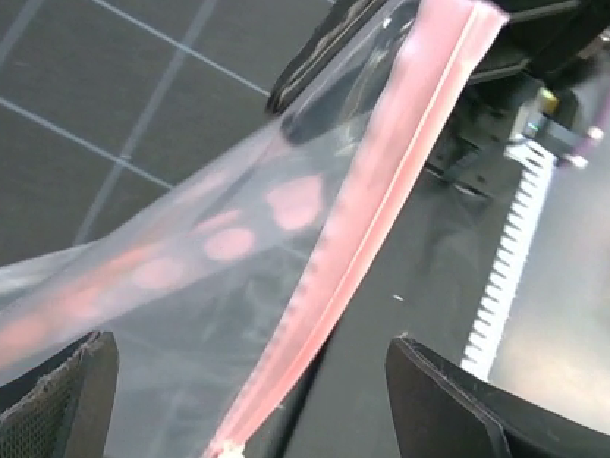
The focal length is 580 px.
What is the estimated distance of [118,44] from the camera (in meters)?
0.431

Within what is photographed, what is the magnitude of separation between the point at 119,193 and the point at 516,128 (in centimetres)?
33.5

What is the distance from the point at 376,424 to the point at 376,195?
12.50 inches

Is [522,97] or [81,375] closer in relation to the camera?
[81,375]

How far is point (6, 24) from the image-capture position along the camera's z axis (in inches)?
16.09

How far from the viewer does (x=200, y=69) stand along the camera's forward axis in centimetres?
44.6

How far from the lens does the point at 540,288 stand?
491mm

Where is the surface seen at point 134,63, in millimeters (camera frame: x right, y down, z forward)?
(-128, -123, 431)

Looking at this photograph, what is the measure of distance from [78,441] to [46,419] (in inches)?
0.76

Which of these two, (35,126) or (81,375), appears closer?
(81,375)

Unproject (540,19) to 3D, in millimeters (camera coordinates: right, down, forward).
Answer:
(62, -55, 161)

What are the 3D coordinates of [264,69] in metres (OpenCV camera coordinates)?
(-0.032, -0.124, 0.463)

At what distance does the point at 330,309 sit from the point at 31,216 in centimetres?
28.7

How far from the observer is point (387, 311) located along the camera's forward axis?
17.49 inches

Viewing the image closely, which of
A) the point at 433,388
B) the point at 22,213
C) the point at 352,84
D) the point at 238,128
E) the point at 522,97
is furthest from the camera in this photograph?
the point at 522,97

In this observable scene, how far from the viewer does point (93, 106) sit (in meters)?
0.414

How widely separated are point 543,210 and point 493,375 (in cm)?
15.1

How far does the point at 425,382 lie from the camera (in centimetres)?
11.4

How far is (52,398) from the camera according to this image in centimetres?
9.7

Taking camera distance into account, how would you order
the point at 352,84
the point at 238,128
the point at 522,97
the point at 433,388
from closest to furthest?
the point at 433,388 < the point at 352,84 < the point at 238,128 < the point at 522,97

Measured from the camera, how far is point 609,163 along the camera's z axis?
0.545 m

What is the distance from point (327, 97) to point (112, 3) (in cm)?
36.0

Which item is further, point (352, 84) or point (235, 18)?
point (235, 18)
